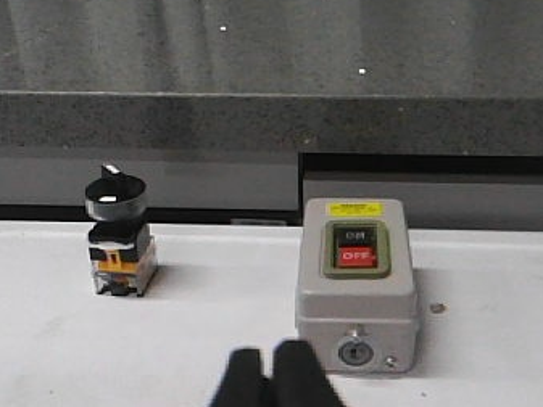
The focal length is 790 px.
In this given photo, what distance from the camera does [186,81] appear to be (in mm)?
520

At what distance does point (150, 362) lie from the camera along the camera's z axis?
0.412m

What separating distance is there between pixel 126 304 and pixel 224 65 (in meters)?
0.188

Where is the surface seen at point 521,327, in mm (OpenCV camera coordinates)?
(133, 66, 427)

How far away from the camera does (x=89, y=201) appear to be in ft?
1.442

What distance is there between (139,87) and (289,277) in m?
0.157

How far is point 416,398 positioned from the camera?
38.1 cm

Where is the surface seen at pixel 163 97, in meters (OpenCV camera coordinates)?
(-0.068, -0.067, 0.497)

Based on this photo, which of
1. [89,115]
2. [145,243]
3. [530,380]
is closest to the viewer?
[530,380]

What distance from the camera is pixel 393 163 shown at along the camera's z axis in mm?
522

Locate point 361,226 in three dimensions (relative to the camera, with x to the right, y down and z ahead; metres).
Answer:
(0.048, 0.012, 0.426)

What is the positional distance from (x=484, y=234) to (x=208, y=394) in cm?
22.4

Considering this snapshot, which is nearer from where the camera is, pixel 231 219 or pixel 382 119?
pixel 382 119

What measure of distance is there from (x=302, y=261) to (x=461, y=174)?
0.161m

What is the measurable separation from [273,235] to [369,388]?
161 mm

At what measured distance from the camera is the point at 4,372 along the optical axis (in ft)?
1.337

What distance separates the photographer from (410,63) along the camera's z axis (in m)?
0.542

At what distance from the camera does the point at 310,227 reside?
1.422 ft

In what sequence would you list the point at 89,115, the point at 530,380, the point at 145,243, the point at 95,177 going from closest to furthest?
the point at 530,380 → the point at 145,243 → the point at 89,115 → the point at 95,177

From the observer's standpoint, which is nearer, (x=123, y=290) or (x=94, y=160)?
(x=123, y=290)

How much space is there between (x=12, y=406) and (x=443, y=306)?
0.767 feet

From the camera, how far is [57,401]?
1.269 ft

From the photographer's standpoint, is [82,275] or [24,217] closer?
[82,275]
